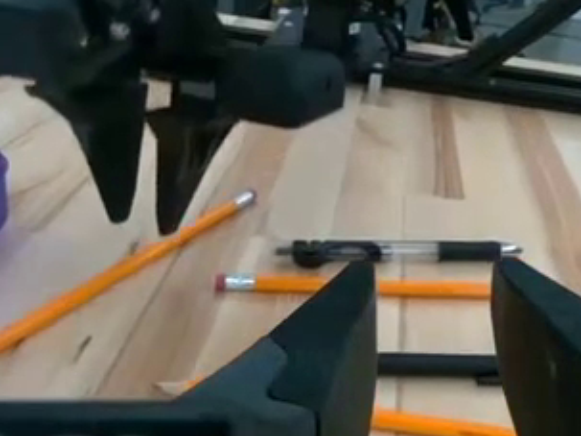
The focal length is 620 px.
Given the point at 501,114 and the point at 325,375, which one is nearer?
the point at 325,375

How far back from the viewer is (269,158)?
18.01 inches

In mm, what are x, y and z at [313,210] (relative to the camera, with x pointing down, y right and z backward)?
(-5, 16, -400)

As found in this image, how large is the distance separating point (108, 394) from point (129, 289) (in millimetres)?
68

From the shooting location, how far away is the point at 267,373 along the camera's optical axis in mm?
68

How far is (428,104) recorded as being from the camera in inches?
22.68

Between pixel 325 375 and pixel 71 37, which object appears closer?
pixel 325 375

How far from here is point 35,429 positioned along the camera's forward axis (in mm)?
39

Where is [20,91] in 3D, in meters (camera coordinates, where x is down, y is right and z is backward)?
(-0.102, -0.213, -0.526)

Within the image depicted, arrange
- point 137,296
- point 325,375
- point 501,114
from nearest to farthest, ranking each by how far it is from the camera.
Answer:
1. point 325,375
2. point 137,296
3. point 501,114

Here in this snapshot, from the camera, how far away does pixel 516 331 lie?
0.088 meters

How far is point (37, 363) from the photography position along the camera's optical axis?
27.8 centimetres

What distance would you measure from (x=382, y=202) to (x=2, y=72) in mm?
241

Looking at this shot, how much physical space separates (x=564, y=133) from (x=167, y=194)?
390mm

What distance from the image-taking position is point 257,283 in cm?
32.5

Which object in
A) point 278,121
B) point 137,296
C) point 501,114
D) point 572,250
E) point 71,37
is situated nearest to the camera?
point 71,37

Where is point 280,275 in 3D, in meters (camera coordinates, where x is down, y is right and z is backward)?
(0.030, -0.004, -0.338)

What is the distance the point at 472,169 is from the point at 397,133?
0.254ft

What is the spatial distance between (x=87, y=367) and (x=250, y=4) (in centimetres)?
203.4

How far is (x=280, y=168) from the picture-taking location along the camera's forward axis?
0.444 meters

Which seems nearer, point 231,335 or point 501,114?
point 231,335

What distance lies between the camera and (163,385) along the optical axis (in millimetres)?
271

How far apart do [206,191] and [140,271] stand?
9.0 centimetres
